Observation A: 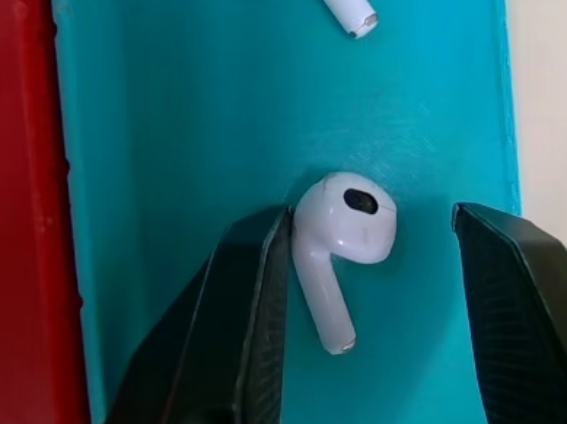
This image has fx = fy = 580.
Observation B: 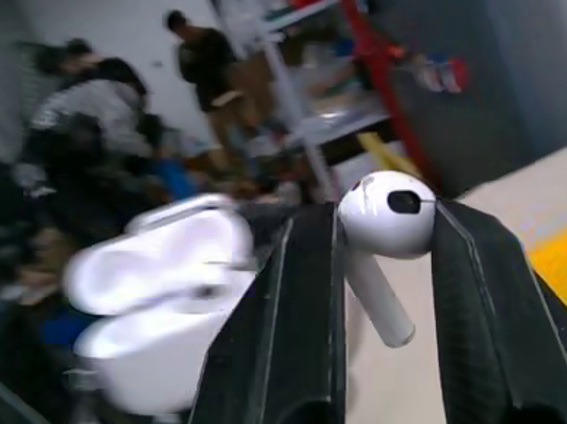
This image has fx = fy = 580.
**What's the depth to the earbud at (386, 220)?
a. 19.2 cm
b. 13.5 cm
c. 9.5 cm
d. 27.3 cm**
c

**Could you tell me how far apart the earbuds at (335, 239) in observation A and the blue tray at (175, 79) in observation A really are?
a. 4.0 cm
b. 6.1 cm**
a

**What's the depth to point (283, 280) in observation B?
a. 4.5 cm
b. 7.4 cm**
b

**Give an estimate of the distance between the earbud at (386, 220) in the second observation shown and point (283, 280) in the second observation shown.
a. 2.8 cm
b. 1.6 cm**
a

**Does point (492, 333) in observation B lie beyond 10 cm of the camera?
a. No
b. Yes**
a

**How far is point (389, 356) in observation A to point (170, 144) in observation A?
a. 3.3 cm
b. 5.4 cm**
b

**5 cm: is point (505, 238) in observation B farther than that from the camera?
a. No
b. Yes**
b

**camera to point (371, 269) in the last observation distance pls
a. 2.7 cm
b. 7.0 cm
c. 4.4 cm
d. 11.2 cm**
d

